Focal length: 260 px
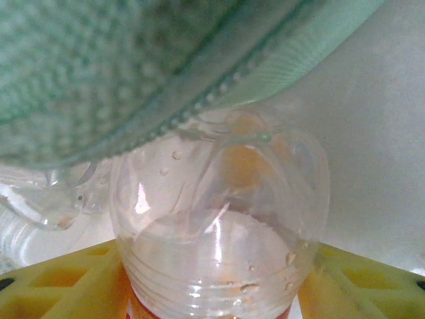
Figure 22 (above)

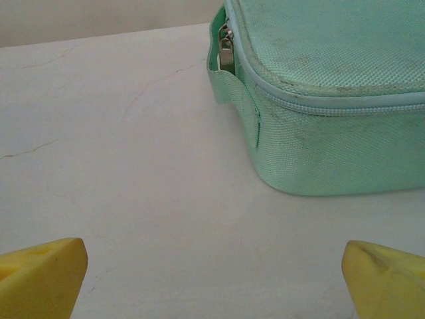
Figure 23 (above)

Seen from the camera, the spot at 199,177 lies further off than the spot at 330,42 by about 6.4 cm.
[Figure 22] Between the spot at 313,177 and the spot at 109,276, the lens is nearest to the spot at 109,276.
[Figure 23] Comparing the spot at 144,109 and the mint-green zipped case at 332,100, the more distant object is the spot at 144,109.
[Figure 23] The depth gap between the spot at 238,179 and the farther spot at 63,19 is 20.0 cm.
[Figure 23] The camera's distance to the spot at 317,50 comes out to 13.2 cm.
